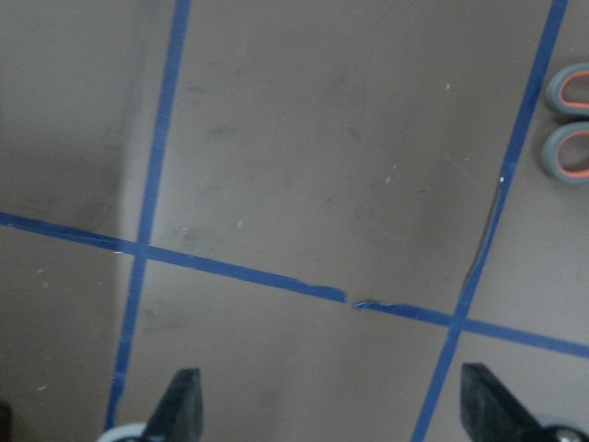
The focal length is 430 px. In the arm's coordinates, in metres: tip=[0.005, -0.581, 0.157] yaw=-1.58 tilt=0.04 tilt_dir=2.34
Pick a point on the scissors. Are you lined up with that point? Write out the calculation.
Scissors: pixel (569, 108)
Spot straight below the gripper: (320, 274)
Error right in the picture ≈ 0.163 m
Error up in the picture ≈ 0.113 m
Picture right, in the arm's axes = (cos(yaw), sin(yaw)) = (cos(-1.58), sin(-1.58)) = (-0.009, -1.000)
Picture up, in the arm's axes = (-sin(yaw), cos(yaw)) = (1.000, -0.009)
Move = error right · picture right + error up · picture up = 0.163 · (-0.009, -1.000) + 0.113 · (1.000, -0.009) = (0.112, -0.164) m
Goal = tip + move = (0.005, -0.581) + (0.112, -0.164) = (0.117, -0.745) m
Length of the move = √(0.112² + (-0.164)²) = 0.199 m
Lined up (within 0.02 m)? 0.199 ≥ 0.02, so no
